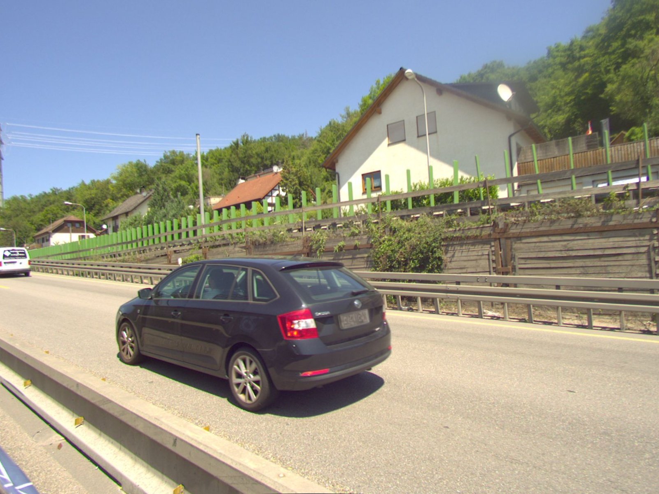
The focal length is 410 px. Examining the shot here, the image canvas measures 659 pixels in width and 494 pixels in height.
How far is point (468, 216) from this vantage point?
10.4m

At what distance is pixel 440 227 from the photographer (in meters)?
10.7

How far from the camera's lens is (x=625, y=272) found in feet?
27.2

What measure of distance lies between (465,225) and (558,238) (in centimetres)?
213

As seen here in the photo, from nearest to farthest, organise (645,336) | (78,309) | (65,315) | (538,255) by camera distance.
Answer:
(645,336) < (538,255) < (65,315) < (78,309)

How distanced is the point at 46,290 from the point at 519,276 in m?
18.3

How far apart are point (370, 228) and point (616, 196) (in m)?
5.89

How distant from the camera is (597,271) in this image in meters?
8.58

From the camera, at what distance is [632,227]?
8.19 metres

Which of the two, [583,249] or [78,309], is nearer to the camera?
[583,249]

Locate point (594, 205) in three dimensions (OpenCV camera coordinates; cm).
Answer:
(554, -84, 875)

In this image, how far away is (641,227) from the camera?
8.12 meters

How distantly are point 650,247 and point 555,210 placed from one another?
71.1 inches

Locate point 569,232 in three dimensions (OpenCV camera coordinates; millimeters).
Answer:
(5084, -294, 8895)

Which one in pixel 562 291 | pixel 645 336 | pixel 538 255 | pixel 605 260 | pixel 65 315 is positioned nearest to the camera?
pixel 645 336

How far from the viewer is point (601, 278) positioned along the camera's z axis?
8.54 m

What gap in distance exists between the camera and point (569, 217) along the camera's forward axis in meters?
9.04

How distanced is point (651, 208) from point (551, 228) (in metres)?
1.73

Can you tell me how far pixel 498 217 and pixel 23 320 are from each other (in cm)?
1145

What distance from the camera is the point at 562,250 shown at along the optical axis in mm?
8975

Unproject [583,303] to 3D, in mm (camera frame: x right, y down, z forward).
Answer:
(4637, 1001, 7655)

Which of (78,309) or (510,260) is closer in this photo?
(510,260)

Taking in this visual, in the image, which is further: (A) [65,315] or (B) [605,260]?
(A) [65,315]
